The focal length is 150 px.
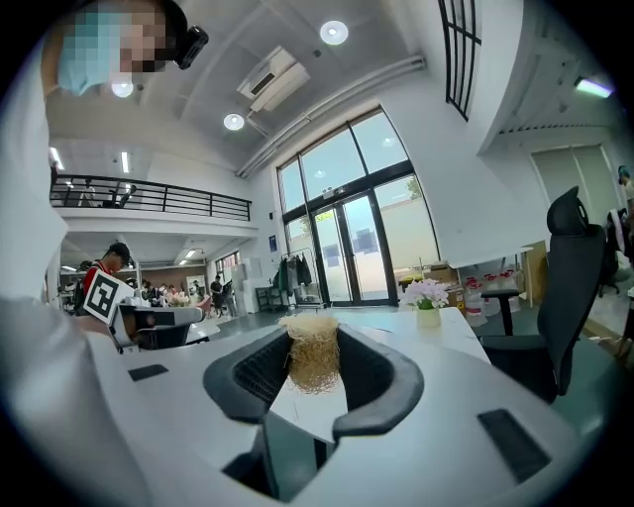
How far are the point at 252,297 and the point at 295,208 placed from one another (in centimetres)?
284.6

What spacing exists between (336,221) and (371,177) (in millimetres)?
1236

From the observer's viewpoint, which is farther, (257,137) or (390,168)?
(257,137)

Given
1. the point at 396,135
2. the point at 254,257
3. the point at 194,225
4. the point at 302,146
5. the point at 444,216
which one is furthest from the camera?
the point at 254,257

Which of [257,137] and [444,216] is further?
[257,137]

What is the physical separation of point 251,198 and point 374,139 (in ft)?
13.64

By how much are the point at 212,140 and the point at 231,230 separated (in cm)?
319.4

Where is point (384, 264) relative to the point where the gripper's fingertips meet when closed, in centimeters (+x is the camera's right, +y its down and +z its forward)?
(139.4, 23.0, 264.8)

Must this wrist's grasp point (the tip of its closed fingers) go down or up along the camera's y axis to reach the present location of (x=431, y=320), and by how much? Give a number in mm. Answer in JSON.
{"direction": "down", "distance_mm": 223}

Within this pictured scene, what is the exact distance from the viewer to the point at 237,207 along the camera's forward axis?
442.6 cm

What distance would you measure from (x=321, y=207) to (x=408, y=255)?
224.4 centimetres

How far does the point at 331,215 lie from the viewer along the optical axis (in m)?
3.47

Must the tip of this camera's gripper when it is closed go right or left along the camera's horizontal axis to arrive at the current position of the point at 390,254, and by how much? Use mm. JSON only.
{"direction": "right", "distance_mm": 1495}

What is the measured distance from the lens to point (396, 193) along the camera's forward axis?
8.586 feet

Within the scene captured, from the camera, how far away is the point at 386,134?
2.60 metres

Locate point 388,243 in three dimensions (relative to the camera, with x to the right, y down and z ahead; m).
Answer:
(1.459, -0.144, 2.731)

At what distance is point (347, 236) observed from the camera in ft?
10.61

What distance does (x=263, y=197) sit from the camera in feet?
14.56

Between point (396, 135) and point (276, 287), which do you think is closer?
point (396, 135)

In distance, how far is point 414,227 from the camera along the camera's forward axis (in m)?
2.44

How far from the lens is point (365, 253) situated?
3.02 meters

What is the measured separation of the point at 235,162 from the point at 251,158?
892 millimetres

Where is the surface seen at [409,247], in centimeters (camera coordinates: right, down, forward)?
(177.8, -6.4, 250.2)

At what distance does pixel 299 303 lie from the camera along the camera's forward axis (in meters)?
4.01

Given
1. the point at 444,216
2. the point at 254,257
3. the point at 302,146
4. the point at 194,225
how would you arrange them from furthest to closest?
the point at 254,257, the point at 302,146, the point at 194,225, the point at 444,216

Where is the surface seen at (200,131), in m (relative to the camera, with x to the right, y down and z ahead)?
(-3.430, -3.614, 3.118)

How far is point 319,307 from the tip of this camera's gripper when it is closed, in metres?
3.63
